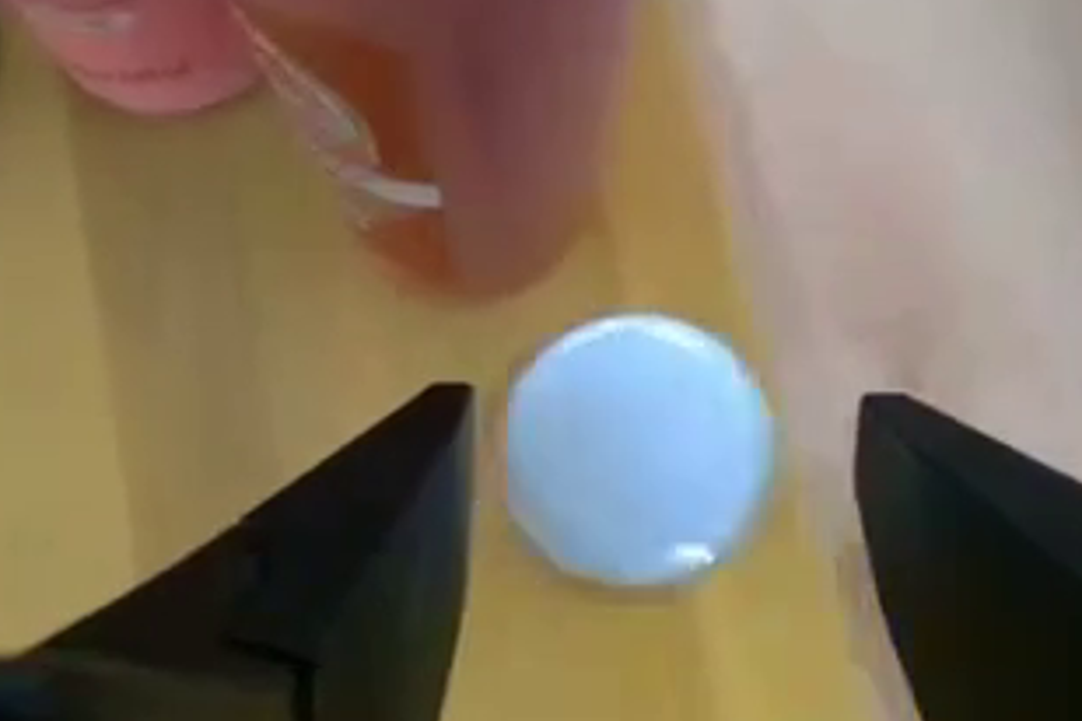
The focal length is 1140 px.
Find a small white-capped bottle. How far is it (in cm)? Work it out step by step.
Pixel: (639, 446)
Edge pixels: (642, 313), (642, 586)
Size in the image = 586 - 313 = 273 px
Physical size ~ 2.7 cm
Depth = focal length * physical size / size in the image = 1140 * 2.7 / 273 = 11.3 cm
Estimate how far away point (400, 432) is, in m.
0.093
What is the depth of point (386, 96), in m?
0.119
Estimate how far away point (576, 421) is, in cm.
11.5
